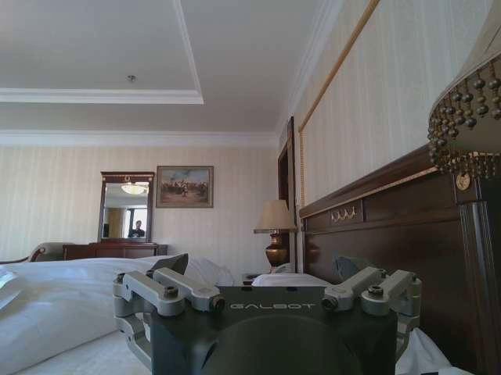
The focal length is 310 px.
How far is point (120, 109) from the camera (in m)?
3.656
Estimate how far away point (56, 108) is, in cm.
361.8
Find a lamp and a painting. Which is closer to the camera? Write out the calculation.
Lamp: at (275, 222), depth ≈ 285.6 cm
Painting: at (183, 187), depth ≈ 431.0 cm
Compare the depths: 285.6 < 431.0
Answer: lamp
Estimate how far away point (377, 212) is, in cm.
121.6
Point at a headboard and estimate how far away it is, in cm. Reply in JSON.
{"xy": [405, 218], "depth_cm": 100.2}
